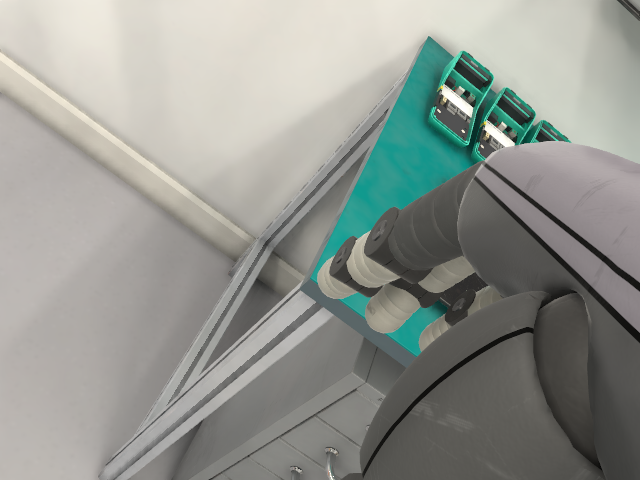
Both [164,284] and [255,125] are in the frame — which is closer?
[255,125]

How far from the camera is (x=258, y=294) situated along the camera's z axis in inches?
59.42

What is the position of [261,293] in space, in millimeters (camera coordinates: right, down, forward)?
(-145, 132, 1516)

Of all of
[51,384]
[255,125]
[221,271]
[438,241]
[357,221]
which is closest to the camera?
[438,241]

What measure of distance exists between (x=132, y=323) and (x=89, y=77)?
53.6 cm

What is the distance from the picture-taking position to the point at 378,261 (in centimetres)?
16.6

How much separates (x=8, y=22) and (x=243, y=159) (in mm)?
570

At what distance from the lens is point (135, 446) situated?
0.962m

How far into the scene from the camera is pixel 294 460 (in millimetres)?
892

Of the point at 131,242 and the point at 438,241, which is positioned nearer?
the point at 438,241

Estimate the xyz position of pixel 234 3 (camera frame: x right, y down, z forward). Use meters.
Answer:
(-0.154, -0.427, 1.106)

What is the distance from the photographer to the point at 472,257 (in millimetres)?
109

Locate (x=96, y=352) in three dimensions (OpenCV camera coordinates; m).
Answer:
(-0.442, 0.222, 1.211)

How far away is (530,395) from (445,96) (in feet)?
2.876

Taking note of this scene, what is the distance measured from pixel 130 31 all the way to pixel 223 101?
0.735 ft

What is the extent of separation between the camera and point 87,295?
1.264 meters

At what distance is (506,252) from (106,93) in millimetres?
1368

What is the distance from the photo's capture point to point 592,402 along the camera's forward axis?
0.066 metres

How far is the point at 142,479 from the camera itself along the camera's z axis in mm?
1132

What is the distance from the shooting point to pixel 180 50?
3.952ft

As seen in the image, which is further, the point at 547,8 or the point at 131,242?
the point at 131,242

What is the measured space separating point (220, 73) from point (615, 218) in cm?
120.0

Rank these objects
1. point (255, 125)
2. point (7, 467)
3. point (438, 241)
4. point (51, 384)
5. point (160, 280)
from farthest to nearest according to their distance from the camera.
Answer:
point (160, 280) > point (255, 125) > point (51, 384) > point (7, 467) > point (438, 241)
